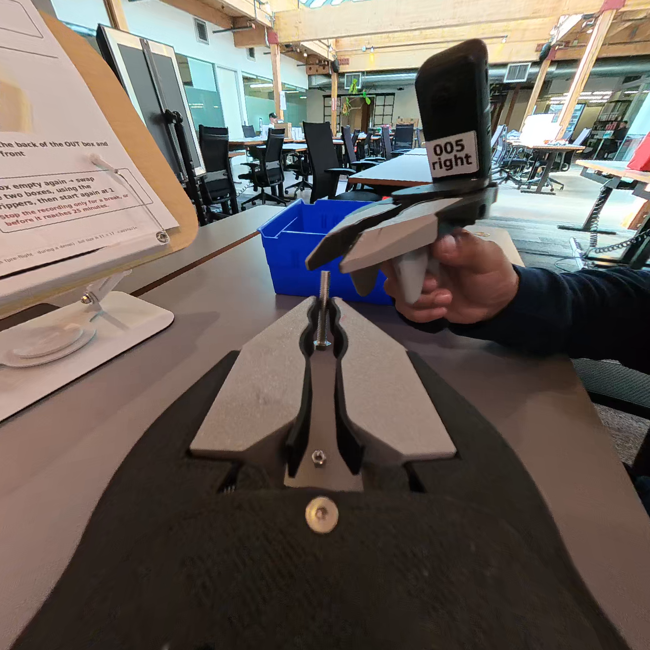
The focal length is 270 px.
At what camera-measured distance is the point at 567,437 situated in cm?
23.1

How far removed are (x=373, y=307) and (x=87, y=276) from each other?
0.32 meters

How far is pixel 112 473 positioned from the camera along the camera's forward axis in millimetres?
205

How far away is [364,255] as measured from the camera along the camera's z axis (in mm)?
143

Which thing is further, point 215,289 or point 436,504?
point 215,289

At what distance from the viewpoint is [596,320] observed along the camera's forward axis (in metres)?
0.26

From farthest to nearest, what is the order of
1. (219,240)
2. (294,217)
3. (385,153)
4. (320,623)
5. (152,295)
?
1. (385,153)
2. (219,240)
3. (294,217)
4. (152,295)
5. (320,623)

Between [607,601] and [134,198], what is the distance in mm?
475

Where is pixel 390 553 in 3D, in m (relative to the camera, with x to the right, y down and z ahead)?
(0.011, 0.038, 0.045)

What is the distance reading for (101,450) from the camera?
220 mm

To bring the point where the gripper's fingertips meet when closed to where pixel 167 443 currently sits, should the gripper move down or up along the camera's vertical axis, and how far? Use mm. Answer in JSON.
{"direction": "down", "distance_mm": 44}

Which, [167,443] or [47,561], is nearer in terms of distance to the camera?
[167,443]

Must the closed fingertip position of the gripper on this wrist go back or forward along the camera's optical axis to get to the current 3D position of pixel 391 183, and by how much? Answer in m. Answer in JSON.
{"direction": "forward", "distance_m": 1.524}

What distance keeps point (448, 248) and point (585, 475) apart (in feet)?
0.66

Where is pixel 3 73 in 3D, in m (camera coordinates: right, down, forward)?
(-0.265, -0.207, 0.225)

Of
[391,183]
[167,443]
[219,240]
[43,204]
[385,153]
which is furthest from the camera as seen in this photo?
[385,153]

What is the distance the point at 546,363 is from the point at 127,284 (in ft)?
2.00

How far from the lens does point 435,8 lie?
486.3 centimetres

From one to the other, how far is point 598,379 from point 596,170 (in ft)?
11.35

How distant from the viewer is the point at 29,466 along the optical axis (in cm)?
20.8

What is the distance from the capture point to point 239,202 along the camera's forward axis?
4.10m

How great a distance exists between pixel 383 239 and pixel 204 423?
0.12 metres

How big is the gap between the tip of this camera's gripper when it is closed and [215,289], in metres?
0.34

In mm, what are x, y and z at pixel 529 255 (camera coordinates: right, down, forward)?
(1971, -673, 2627)

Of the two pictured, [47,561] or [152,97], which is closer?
[47,561]

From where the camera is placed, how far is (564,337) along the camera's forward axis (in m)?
0.27

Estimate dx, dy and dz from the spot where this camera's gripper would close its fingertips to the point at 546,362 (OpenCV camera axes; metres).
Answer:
(0.250, 0.057, 0.154)
